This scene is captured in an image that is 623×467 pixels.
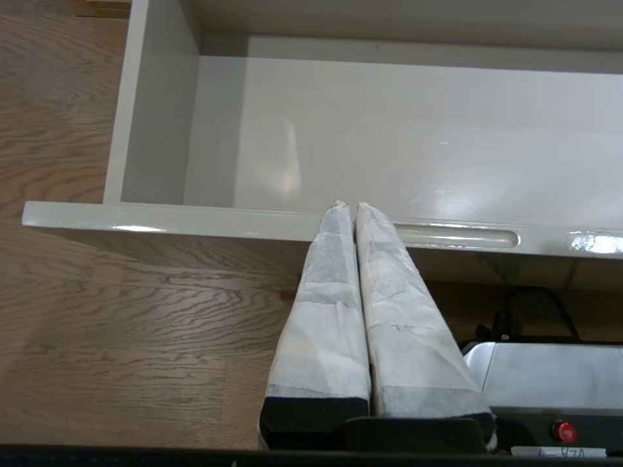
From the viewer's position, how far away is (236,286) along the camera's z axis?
891 millimetres

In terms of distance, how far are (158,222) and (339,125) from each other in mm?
299

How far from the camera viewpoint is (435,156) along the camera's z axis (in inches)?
20.64

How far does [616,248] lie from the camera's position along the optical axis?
0.974 feet

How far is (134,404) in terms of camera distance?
2.782ft

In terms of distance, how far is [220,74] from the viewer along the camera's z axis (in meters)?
0.56

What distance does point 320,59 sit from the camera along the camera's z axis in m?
0.55

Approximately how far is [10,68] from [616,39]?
1213 mm

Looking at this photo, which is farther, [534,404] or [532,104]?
[534,404]

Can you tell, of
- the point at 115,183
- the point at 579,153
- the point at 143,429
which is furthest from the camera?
the point at 143,429

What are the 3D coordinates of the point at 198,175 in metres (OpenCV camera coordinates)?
(-0.141, -0.072, 0.531)

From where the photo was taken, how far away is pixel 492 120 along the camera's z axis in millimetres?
530

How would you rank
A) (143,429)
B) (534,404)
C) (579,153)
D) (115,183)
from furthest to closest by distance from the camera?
(143,429) > (534,404) > (579,153) > (115,183)

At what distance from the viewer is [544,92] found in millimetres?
534

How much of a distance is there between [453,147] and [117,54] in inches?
33.84

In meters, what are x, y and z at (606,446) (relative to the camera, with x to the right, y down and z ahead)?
(0.412, 0.298, 0.578)

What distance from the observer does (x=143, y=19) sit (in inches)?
15.99

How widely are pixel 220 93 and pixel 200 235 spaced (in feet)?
1.01

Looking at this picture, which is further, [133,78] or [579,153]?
[579,153]

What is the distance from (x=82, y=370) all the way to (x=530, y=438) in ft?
2.71

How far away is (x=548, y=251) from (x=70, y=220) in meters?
0.35

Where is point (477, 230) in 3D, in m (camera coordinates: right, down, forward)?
(0.121, -0.002, 0.307)

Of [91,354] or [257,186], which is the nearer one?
[257,186]
